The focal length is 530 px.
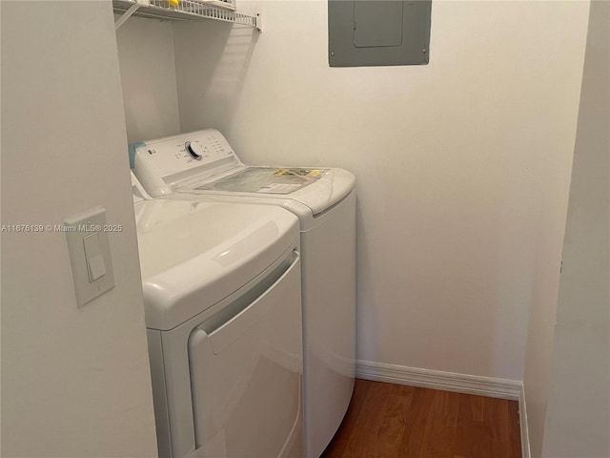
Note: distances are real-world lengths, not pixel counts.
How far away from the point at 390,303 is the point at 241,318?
1.19 m

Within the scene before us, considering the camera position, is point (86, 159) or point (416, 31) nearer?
point (86, 159)

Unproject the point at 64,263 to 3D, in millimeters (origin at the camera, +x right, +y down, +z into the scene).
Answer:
(-297, 43, 657)

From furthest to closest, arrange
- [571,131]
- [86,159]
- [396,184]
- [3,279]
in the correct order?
[396,184] > [571,131] > [86,159] > [3,279]

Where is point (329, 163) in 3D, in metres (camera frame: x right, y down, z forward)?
(0.10, -0.26, 2.12)

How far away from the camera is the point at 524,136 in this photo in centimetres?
190

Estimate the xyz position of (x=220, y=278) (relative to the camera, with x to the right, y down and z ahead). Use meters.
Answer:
(-0.17, 0.10, 1.06)

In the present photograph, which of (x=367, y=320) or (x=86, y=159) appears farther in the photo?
(x=367, y=320)

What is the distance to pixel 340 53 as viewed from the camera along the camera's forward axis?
1.98 m

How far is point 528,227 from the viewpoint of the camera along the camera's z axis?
77.7 inches

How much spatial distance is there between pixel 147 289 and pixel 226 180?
97 centimetres

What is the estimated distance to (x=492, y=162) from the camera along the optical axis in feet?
6.41

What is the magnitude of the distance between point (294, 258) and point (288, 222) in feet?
0.37

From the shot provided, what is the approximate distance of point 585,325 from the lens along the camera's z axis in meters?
1.28

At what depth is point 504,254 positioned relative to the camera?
203 cm

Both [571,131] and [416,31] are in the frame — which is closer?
[571,131]

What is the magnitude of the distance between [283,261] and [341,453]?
2.96 ft

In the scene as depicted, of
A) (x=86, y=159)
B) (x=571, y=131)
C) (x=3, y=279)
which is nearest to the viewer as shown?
(x=3, y=279)

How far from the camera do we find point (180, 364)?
998mm

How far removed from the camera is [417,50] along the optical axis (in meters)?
1.91

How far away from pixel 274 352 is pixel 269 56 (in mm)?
1221

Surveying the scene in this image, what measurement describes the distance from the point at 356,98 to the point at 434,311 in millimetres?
908

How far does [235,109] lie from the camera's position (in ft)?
7.09
